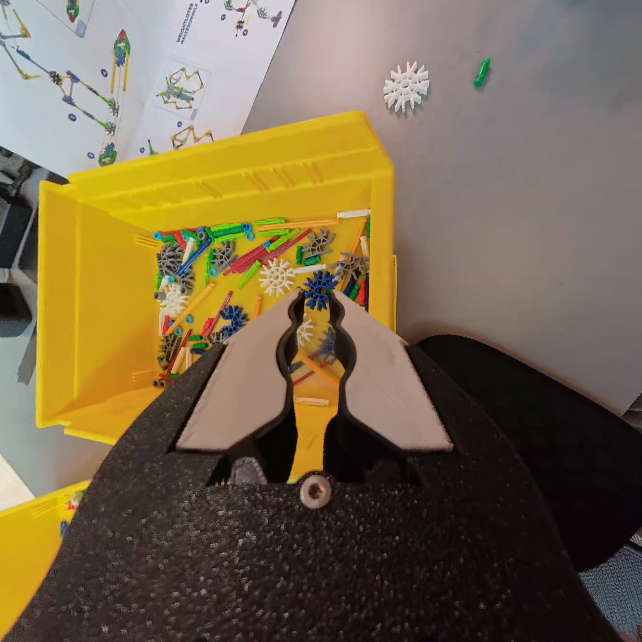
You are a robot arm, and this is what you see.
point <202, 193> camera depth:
235 millimetres
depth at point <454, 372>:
212 millimetres
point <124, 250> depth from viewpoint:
292 millimetres
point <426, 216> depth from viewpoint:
235 millimetres
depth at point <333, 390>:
259 millimetres
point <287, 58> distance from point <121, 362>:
362 millimetres
